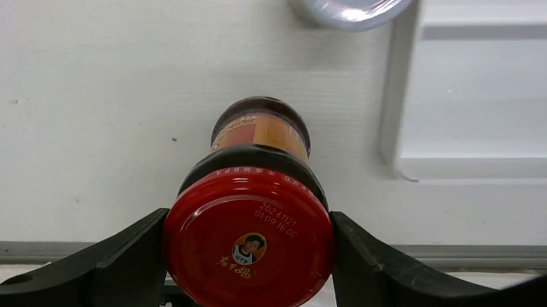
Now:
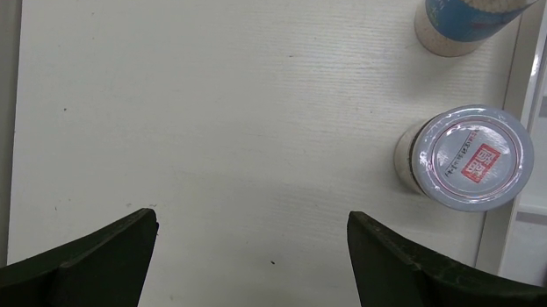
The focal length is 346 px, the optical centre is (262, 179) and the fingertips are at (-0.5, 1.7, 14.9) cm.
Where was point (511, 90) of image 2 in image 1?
out of view
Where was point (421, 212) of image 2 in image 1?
[324, 49]
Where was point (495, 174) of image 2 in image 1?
out of view
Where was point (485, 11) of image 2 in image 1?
out of view
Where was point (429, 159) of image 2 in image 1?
out of view
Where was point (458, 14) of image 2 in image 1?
out of view
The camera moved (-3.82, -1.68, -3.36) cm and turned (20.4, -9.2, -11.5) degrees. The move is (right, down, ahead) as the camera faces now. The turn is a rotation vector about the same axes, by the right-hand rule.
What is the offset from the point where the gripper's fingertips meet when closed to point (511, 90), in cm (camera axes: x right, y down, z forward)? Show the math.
Match in image 1: out of view, so can't triangulate
Estimated depth ~ 25.6 cm
Right of the camera ~ 18.7 cm
Down from the camera ~ -6.7 cm
From the fingertips = (right, down, depth) - fingertips = (18.7, -6.7, 25.6) - (-0.5, 1.7, 14.9) = (19.2, -8.4, 10.7) cm
If I closed now, would that point be between the fingertips? no
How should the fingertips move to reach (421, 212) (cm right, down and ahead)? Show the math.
Match in image 1: (324, 49)
Lens distortion: small
With the camera's turn undone = (324, 49) rotated by (-20.4, 9.2, 11.5) degrees = (391, 195)
Disparity in x = 391 - 421 = -30 px
Pixels from centre = 391 - 262 = 129 px
Depth = (focal length * move right - pixels from centre * move ahead) / disparity = (346 * (-3.82) - 129 * (-3.36)) / (-30) = (-1321.72 - (-433.44)) / (-30) = -888.28 / (-30) = 29.6 cm
Right of the camera = (x - centre x) * depth / focal length = (421 - 262) * 29.6 / 346 = 13.6 cm
Down from the camera = (y - centre y) * depth / focal length = (212 - 179) * 29.6 / 346 = 2.8 cm
From the fingertips = (right, down, depth) - fingertips = (13.6, 2.8, 29.6) - (-0.5, 1.7, 14.9) = (14.1, 1.1, 14.7) cm
If I closed now, would that point be between the fingertips? no
